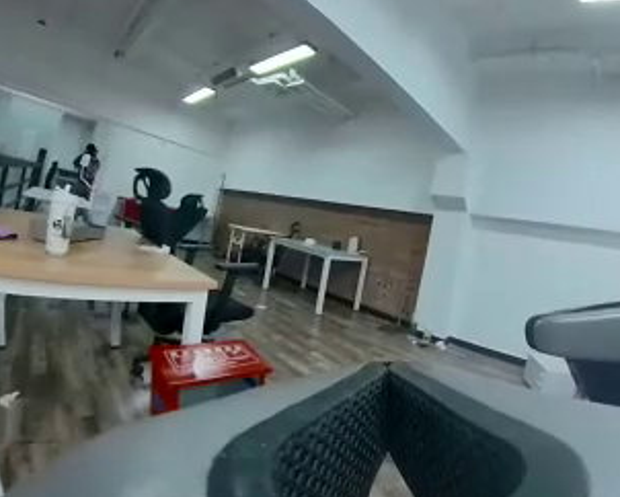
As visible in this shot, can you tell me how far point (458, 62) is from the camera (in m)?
2.55

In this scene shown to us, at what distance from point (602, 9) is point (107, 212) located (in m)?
7.96

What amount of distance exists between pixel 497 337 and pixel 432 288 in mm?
890

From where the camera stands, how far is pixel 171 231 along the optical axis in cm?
151.0

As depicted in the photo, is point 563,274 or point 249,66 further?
point 249,66

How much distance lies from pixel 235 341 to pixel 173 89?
683.3 cm

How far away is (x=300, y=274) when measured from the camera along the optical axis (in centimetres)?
506.0

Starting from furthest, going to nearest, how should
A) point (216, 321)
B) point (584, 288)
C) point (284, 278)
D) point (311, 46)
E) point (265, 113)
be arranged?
point (265, 113)
point (284, 278)
point (311, 46)
point (584, 288)
point (216, 321)

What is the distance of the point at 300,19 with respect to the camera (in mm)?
1534

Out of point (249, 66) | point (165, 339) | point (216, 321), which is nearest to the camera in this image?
point (216, 321)

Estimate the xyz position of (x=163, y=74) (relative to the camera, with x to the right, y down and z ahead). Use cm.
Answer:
(-326.9, -355.7, 597.4)

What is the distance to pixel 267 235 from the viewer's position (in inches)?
204.21

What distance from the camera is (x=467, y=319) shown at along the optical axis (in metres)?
3.09

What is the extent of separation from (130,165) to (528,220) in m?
7.04

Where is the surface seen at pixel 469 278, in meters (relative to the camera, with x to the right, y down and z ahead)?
(1.715, 0.359, 3.105)

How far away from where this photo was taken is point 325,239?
474.9 cm

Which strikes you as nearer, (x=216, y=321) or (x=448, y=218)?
(x=216, y=321)

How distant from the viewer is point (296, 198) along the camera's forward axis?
206.91 inches

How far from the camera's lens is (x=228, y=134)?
713.9 centimetres

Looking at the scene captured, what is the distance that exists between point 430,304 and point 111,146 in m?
6.50

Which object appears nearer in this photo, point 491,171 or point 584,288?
point 584,288

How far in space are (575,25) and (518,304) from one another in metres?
2.87

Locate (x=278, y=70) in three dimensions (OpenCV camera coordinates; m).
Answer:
(-0.491, -2.285, 3.721)
